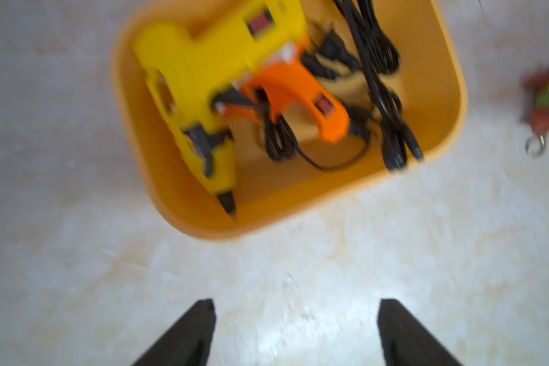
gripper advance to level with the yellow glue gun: 9.6 cm
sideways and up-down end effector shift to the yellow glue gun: left: 6.4 cm, then up: 8.2 cm
